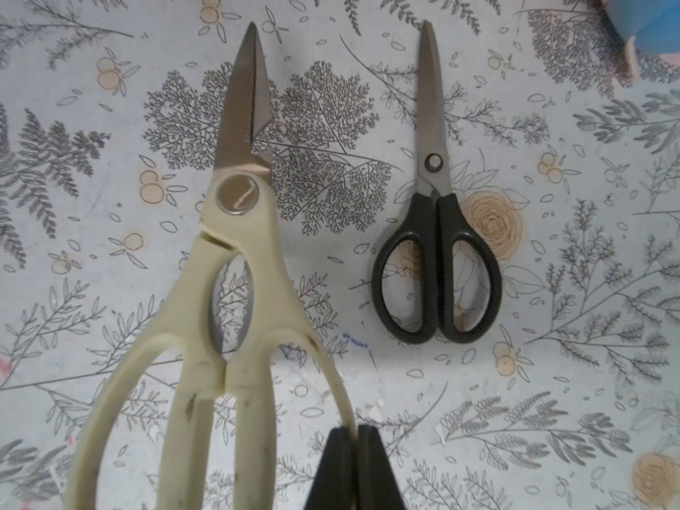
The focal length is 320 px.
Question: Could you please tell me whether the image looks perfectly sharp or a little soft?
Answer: The image looks a little soft, with fine details slightly blurred.

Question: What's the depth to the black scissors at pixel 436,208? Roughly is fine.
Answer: approximately 7 in

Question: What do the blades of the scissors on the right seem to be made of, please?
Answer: They seem to be made of metal.

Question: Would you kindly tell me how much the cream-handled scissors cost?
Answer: I'm sorry, but I can't tell their price from the photo.

